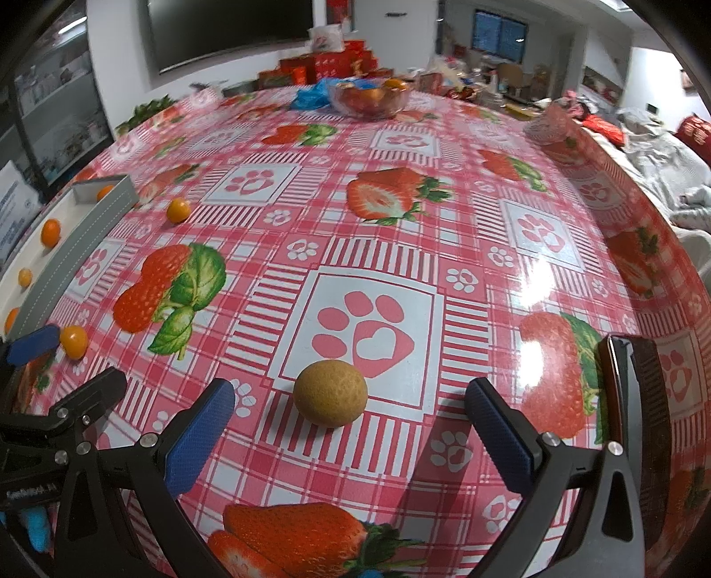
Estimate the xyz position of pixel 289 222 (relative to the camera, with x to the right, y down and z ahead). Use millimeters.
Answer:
(-41, -57, 180)

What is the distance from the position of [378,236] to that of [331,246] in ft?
0.102

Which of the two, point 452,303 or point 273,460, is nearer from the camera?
point 273,460

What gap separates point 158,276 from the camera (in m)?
0.155

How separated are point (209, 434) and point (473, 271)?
16.0 centimetres

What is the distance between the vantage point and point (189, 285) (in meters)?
0.149

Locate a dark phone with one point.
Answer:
(631, 391)

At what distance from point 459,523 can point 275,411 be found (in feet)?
0.308

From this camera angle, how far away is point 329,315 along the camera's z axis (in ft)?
0.448

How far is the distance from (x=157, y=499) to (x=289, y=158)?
278 millimetres

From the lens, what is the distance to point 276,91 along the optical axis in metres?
0.460

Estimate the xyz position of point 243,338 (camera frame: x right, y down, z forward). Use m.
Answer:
(-0.053, 0.017, 0.129)

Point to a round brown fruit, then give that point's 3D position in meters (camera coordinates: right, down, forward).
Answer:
(330, 394), at (-0.006, 0.031, 0.090)

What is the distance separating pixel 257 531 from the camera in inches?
3.00

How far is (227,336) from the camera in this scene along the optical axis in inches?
5.12

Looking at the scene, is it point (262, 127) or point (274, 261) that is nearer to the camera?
point (274, 261)

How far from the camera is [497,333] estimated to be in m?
0.129

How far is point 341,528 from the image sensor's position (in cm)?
7.9

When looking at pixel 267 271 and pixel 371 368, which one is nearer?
pixel 371 368
